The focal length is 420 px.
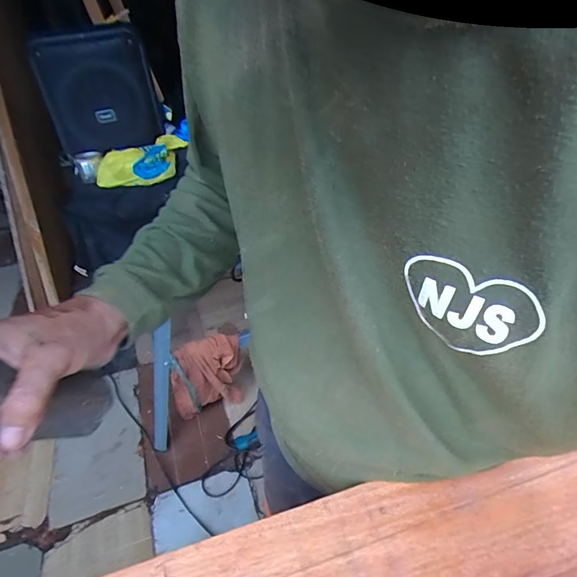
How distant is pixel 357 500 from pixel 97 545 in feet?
3.92

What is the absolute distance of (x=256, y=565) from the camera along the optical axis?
12.59 inches

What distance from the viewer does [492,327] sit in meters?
0.22

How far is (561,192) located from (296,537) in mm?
306

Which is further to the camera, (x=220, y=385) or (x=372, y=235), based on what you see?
(x=220, y=385)

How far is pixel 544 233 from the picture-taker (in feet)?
0.59

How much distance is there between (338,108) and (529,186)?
0.10 metres

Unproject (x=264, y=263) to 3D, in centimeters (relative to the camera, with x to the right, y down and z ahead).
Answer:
(-1.8, -1.9, 31.2)

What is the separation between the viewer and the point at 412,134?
0.635 feet

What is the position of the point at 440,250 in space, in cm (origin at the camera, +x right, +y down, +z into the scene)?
(7.7, -1.9, 21.4)

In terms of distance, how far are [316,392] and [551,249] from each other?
0.20 m

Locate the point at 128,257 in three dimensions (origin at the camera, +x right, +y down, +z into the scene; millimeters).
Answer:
(-149, -29, 393)

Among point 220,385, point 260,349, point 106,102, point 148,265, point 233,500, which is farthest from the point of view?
point 220,385

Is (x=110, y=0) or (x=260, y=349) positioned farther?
(x=110, y=0)

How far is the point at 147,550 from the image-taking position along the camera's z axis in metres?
1.21

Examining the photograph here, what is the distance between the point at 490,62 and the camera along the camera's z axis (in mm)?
164

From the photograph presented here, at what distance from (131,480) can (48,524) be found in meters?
0.26

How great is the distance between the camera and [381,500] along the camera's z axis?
0.35 m

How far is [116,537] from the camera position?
4.052 feet

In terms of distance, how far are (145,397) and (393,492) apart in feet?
4.79

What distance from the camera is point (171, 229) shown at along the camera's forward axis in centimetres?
40.7

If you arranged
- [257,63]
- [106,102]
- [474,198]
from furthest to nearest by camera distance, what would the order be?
[106,102] → [257,63] → [474,198]

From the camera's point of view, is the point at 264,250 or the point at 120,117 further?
the point at 120,117
